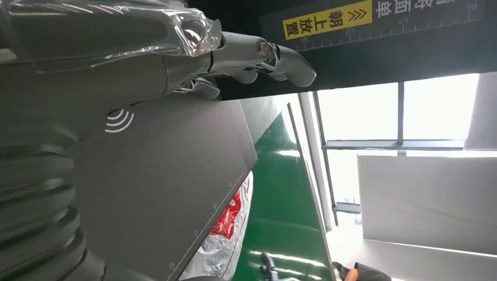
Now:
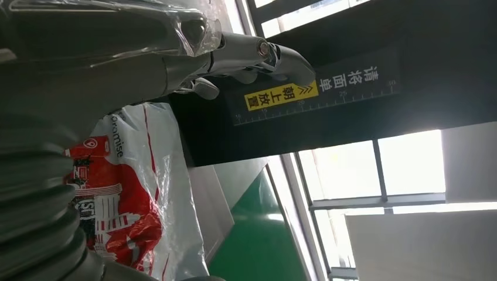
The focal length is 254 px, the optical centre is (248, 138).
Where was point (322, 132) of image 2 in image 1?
[368, 67]
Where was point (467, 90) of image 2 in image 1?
out of view
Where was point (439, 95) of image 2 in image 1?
out of view
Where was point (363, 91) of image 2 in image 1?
[429, 18]
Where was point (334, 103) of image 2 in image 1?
[389, 33]
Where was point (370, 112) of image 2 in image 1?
[431, 45]
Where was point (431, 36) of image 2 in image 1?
out of view
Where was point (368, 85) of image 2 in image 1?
[438, 10]
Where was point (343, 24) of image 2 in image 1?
out of view
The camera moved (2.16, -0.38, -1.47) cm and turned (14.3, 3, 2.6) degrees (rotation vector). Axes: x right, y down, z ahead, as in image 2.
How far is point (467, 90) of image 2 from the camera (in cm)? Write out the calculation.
In image 1: out of view, so can't triangulate
Estimated depth ≈ 21.7 cm
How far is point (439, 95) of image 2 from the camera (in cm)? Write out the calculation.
In image 1: out of view, so can't triangulate
Estimated depth ≈ 22.5 cm
